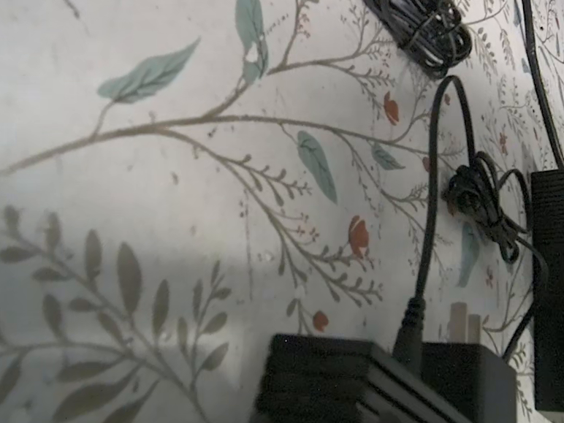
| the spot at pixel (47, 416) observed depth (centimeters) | 8 |
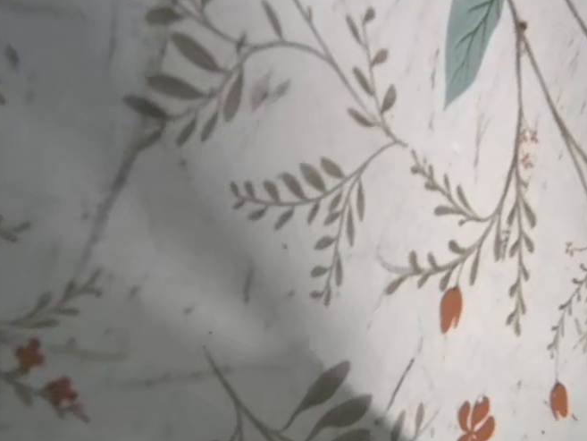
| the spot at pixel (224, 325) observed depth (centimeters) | 10 |
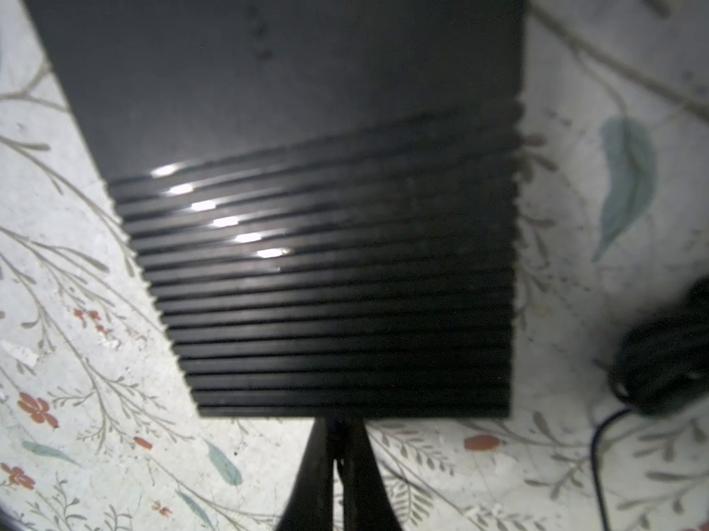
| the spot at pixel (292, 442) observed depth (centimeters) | 11 |
